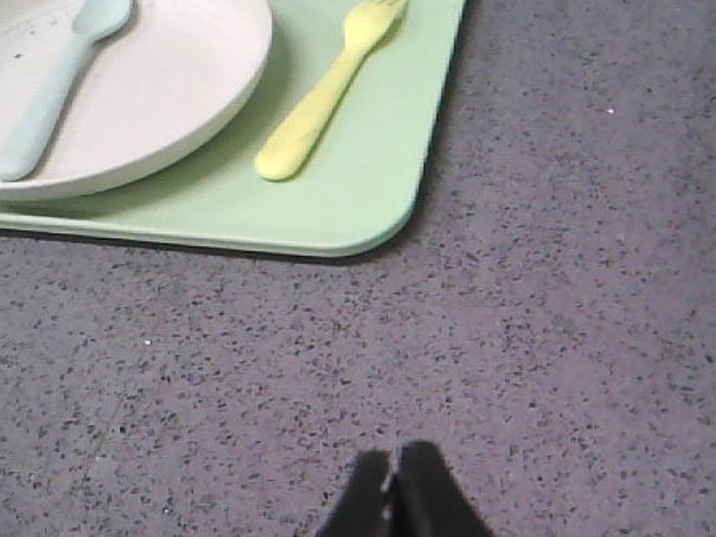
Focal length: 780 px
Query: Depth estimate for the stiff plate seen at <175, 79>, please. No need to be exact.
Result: 0.43 m.
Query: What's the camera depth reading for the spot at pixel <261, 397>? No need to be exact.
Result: 0.30 m.
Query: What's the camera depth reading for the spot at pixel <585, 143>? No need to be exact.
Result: 0.36 m.
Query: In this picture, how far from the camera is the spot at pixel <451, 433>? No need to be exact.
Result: 0.28 m.
